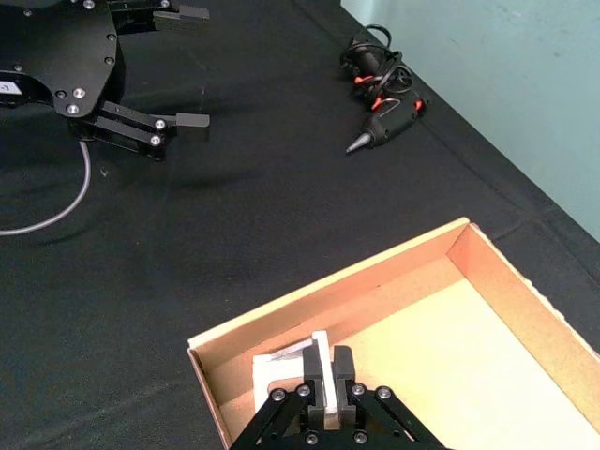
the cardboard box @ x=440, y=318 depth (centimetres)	25
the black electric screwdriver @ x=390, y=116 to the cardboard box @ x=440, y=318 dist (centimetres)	19
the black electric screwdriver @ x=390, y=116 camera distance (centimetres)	35
